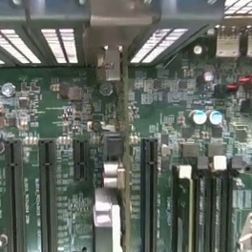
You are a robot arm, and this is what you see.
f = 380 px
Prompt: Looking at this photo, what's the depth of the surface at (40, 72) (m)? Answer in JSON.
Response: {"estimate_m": 0.225}

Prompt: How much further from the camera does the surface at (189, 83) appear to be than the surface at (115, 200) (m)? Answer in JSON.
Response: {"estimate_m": 0.055}

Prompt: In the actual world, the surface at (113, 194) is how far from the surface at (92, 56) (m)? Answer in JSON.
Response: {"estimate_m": 0.070}

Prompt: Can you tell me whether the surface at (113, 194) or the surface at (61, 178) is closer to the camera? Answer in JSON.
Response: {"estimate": "surface at (113, 194)"}

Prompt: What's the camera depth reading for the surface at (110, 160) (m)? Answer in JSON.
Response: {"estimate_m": 0.177}

